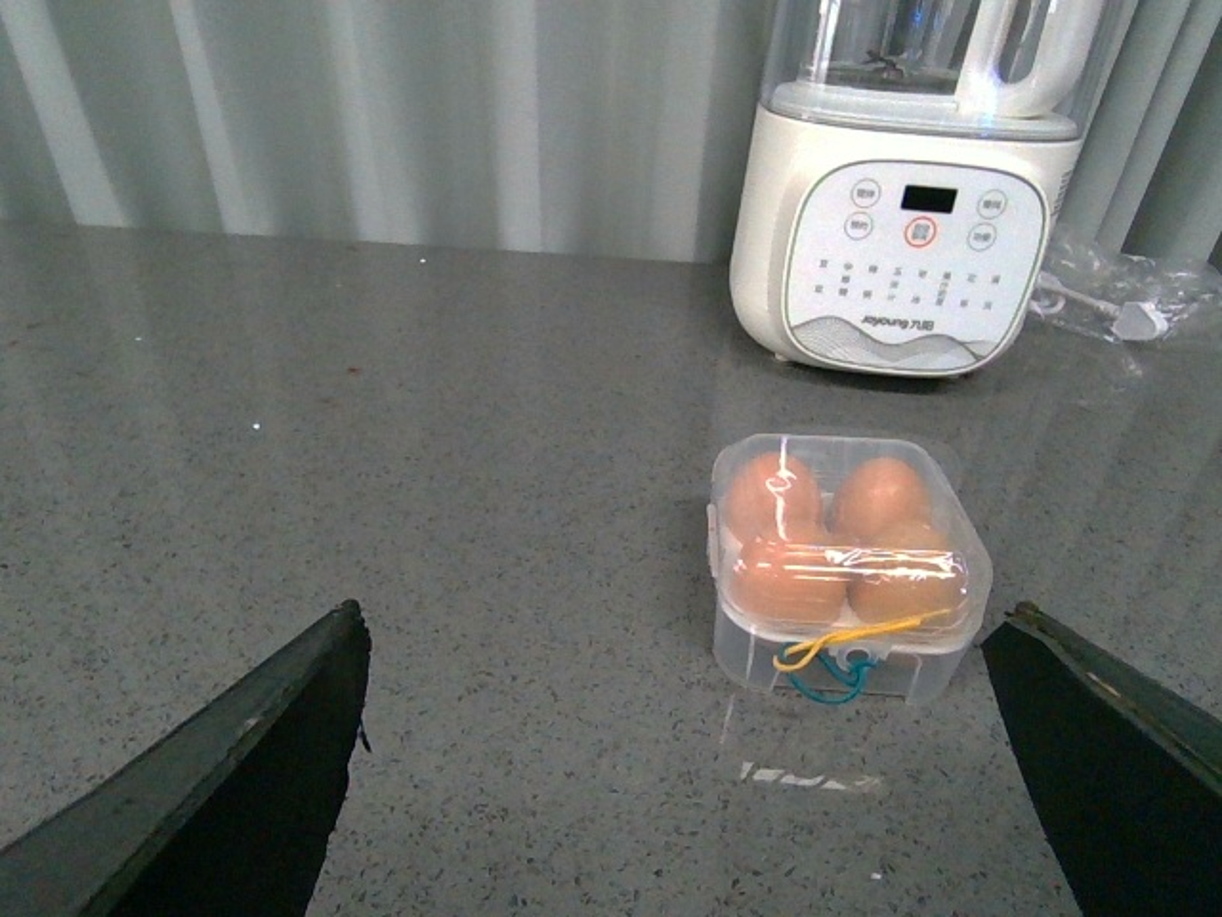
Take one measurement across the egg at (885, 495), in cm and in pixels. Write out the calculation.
True span ≈ 4.0 cm
Edges: (830, 514), (923, 483)
Span in the image = √((923 − 830)² + (514 − 483)²) = 98 px
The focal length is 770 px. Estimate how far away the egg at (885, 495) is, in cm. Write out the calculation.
Depth = focal length × true span ÷ span in the image = 770 × 4.0 ÷ 98 = 31.4 cm
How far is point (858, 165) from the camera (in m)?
0.450
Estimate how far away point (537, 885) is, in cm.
22.9
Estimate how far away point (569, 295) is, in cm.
67.0
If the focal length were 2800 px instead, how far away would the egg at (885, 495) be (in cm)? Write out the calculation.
Depth = focal length × true span ÷ span in the image = 2800 × 4.0 ÷ 98 = 114.3 cm
